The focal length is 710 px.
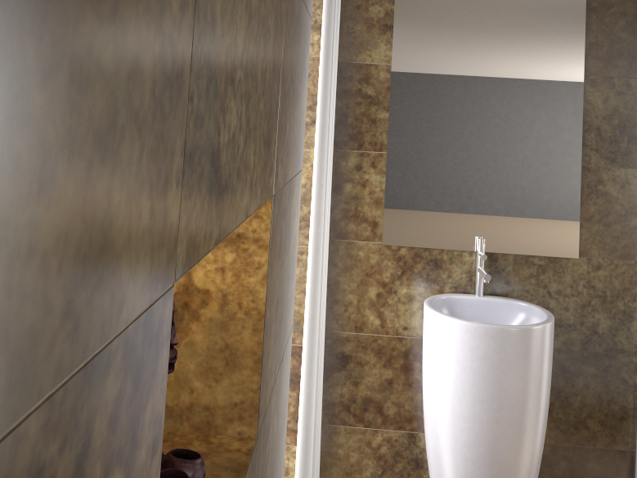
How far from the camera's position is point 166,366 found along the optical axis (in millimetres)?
521

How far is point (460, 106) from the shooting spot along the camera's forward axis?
2795mm

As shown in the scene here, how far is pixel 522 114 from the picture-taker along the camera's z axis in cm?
279

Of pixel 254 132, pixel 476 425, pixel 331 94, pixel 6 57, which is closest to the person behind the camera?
pixel 6 57

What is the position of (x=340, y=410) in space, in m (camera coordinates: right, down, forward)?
(0.09, 0.65, 3.02)

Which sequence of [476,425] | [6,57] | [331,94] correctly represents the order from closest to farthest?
[6,57] < [331,94] < [476,425]

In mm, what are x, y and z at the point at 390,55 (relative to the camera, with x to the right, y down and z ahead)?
(293, -730, 2786)

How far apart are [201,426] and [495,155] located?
198 centimetres

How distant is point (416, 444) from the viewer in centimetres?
303

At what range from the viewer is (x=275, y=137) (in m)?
1.06

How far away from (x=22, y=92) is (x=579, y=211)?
9.27 ft

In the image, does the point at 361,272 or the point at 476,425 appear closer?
the point at 476,425

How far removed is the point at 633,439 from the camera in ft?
9.77

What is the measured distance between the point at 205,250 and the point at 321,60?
125 cm

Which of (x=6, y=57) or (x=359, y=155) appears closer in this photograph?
(x=6, y=57)

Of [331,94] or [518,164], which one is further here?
[518,164]

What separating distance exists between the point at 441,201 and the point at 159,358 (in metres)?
2.45

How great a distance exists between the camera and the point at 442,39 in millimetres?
2756

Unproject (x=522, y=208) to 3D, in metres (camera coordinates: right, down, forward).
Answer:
(0.81, -0.12, 2.85)

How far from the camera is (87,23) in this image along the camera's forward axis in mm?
298

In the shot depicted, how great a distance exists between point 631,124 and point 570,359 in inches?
37.4

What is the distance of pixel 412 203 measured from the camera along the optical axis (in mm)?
2868

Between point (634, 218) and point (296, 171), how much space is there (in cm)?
185
